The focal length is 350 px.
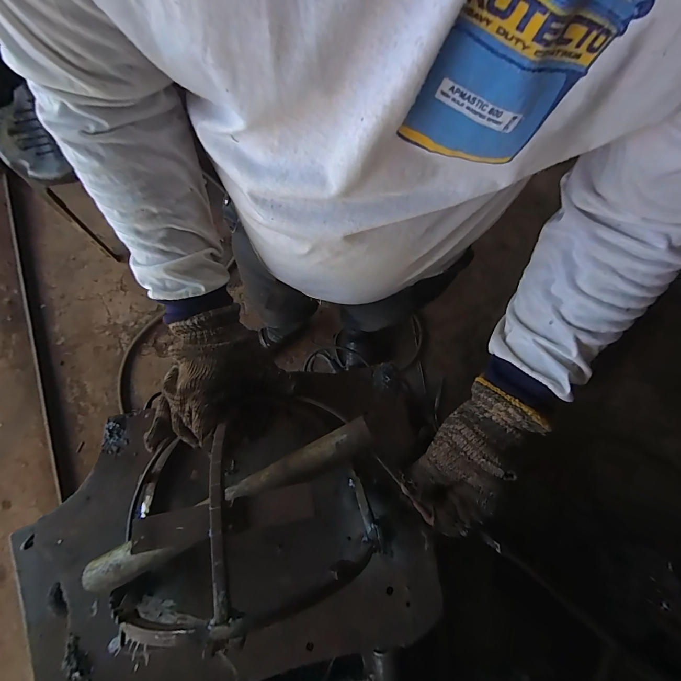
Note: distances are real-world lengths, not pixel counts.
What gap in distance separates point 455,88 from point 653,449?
5.567 feet

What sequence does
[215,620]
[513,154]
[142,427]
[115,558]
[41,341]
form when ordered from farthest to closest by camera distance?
[41,341], [142,427], [115,558], [215,620], [513,154]

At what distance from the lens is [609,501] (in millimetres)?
1305

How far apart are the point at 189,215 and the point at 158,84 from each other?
0.325 ft

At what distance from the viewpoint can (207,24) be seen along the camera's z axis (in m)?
0.16

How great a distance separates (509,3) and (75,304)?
1558mm

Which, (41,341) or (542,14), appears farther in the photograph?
(41,341)

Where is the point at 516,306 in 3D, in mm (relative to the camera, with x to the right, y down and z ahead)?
(174, -34, 345)

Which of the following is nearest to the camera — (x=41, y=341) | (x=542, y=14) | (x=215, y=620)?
(x=542, y=14)

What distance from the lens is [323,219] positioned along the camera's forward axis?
0.834 ft

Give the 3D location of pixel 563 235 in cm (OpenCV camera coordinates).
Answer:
(19.1, -9.0, 29.8)

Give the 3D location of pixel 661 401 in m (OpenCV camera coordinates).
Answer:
(1.273, 0.242, 1.382)

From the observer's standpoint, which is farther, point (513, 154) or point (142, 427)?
point (142, 427)

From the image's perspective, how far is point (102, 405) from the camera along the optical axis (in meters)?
1.24

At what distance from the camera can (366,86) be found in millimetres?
178

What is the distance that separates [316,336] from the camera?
49.75 inches

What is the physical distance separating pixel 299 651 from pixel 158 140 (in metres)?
0.50

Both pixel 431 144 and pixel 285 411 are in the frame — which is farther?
pixel 285 411

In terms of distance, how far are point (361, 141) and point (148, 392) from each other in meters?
1.29

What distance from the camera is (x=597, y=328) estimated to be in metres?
0.29

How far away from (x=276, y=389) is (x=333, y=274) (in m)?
0.14

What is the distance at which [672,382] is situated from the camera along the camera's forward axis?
139.7 centimetres

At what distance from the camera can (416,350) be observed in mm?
1279
